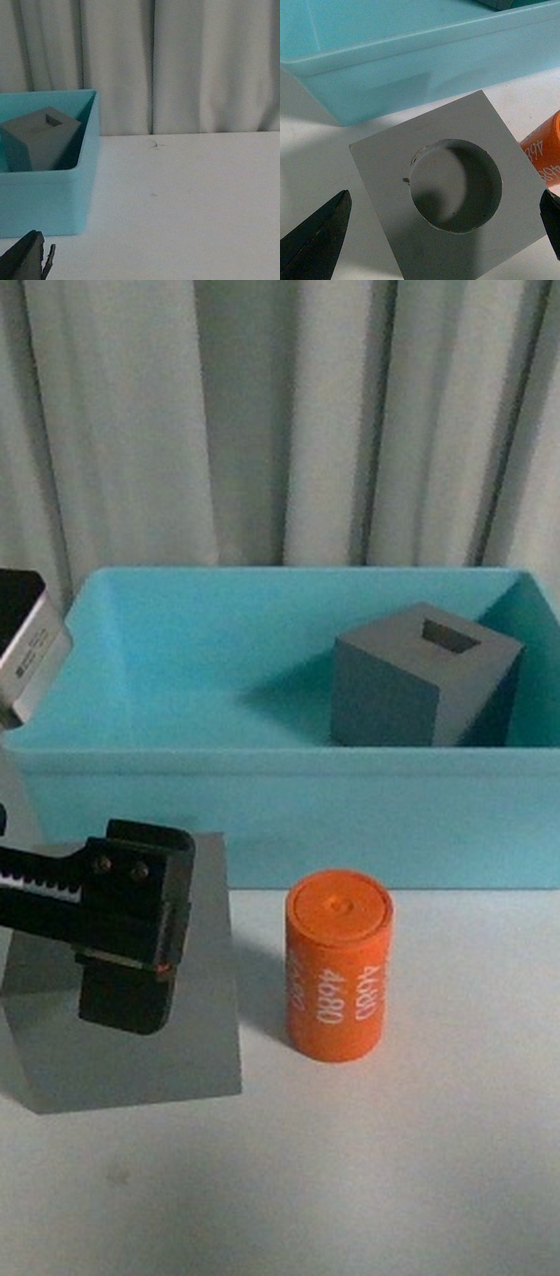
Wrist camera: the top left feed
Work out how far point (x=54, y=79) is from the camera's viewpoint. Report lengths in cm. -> 64.6 cm
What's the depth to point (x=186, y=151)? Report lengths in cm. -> 67.1 cm
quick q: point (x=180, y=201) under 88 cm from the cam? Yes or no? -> Yes
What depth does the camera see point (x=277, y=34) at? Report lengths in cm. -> 62.4 cm
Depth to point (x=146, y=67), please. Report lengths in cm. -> 64.6 cm
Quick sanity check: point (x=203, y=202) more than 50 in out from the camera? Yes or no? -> No
